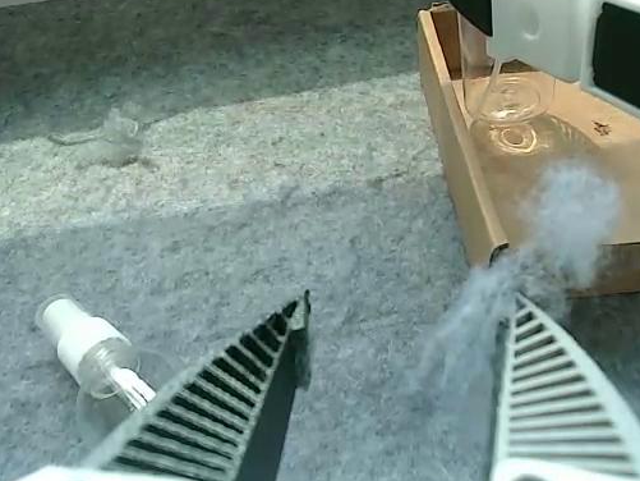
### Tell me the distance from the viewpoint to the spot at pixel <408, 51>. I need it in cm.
33.9cm, roughly.

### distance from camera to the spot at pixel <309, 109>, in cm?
Roughly 31.7cm.

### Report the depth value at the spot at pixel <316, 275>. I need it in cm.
Somewhere near 25.4cm.

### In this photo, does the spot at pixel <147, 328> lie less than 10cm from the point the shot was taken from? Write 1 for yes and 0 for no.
0

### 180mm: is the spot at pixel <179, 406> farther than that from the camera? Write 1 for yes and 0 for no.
0

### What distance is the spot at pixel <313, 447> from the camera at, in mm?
Depth: 211mm.

